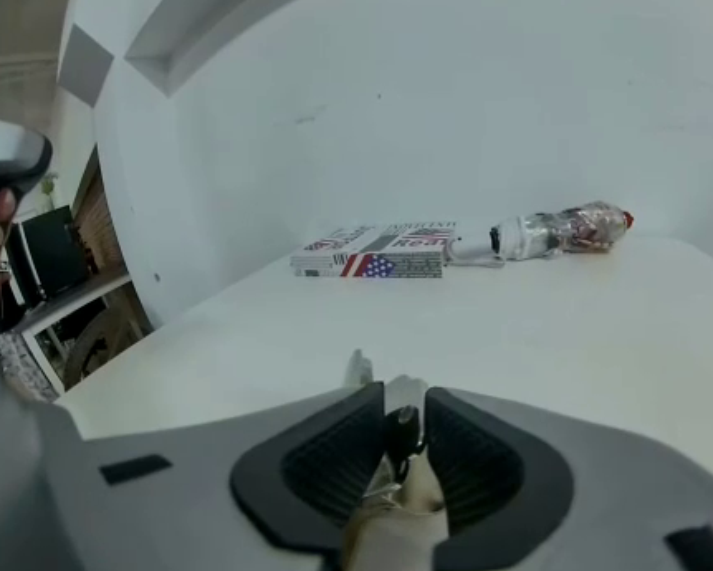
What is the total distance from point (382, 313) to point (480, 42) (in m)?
0.452

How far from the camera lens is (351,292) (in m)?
0.338

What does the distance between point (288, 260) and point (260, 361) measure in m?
0.315

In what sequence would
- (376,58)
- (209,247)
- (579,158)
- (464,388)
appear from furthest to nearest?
(209,247)
(376,58)
(579,158)
(464,388)

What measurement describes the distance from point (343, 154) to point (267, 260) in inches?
15.28

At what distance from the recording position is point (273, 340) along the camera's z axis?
0.907 ft

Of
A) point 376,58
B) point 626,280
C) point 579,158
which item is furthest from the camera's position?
point 376,58

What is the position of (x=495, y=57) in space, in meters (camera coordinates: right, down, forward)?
(0.207, -0.366, 0.263)

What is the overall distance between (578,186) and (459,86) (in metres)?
0.263

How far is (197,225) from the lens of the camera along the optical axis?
32.59 inches

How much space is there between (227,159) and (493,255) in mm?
711

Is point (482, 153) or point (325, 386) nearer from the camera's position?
point (325, 386)

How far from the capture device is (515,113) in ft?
0.958

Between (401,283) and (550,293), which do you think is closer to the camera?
(550,293)

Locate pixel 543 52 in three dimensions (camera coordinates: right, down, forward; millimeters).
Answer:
(275, -365, 222)

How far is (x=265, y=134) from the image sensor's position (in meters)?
0.535

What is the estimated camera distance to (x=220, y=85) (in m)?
0.534

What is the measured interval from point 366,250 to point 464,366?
0.233 meters

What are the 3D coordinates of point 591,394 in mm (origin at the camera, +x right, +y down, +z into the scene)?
(153, 79, 117)

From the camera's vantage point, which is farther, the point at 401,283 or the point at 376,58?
the point at 376,58

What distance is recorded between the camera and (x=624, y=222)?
22.8 cm

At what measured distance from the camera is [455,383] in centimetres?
16.8

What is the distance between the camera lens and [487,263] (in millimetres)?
311
